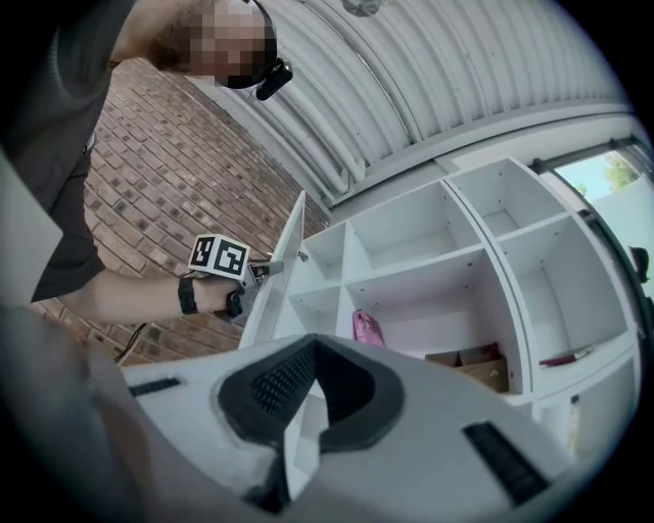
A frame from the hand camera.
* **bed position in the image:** no bed in view
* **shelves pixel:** (409, 267)
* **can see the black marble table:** false
